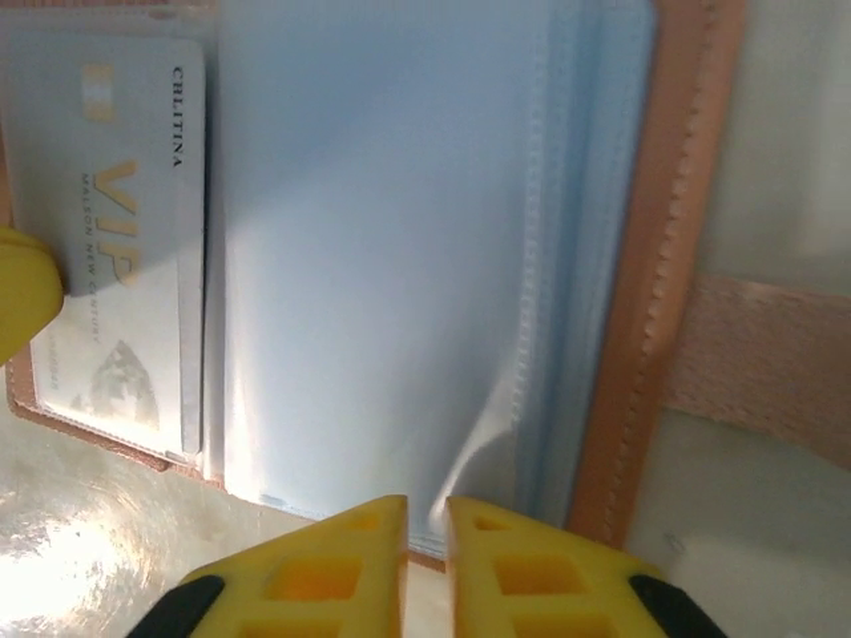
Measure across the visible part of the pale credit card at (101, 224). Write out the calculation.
Actual size ≈ 9.0 cm
Edges: (99, 431), (104, 36)
Size in the image = √((104 − 99)² + (431 − 36)²) = 395 px
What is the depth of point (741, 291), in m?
0.079
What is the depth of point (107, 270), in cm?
11.6
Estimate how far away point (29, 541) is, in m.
0.154
